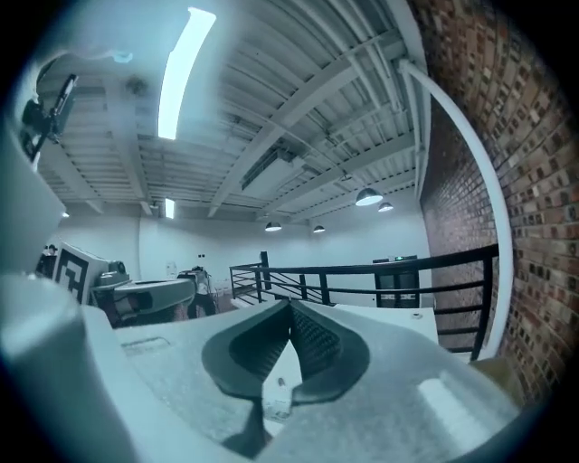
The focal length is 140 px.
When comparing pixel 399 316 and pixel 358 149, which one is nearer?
pixel 399 316

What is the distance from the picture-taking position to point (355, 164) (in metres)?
2.656

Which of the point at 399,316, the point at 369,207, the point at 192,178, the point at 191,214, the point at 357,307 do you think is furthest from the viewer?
the point at 369,207

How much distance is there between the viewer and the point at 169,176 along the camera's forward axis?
7.382 feet

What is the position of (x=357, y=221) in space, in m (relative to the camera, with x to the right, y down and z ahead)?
(3.013, -0.480, 5.768)

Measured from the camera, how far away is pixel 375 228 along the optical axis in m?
5.264

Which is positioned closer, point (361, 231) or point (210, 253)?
point (210, 253)

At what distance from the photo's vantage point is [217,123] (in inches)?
58.56

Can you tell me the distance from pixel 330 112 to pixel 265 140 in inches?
41.41

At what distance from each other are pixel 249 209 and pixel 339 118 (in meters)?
4.315

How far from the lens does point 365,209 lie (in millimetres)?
5565

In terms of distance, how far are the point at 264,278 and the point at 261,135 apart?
11.714ft

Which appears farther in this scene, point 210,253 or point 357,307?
point 210,253

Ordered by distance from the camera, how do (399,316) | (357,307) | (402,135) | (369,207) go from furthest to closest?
(369,207) → (402,135) → (357,307) → (399,316)

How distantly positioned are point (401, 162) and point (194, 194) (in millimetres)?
5738

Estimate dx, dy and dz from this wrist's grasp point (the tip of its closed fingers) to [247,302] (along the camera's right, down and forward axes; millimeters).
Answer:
(-958, 1525, 2663)

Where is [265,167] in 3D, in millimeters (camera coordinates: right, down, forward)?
(-464, -1179, 2353)

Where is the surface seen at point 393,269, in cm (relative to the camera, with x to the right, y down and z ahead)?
(80.6, 29.4, 91.0)

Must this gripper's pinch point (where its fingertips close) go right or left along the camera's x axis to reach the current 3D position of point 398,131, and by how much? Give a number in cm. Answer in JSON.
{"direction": "right", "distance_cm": 205.0}

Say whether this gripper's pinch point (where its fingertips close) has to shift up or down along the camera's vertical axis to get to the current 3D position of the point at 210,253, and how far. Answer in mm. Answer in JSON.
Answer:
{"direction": "down", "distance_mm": 693}

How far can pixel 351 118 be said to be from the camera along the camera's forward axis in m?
1.546

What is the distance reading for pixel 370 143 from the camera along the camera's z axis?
88.15 inches

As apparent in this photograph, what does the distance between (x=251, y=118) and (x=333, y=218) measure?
571.6 cm

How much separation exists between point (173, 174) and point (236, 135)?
170.0 centimetres

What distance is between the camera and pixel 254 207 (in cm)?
511.1

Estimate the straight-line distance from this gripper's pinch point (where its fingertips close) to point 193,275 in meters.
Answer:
2.001

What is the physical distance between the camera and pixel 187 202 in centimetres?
355.2
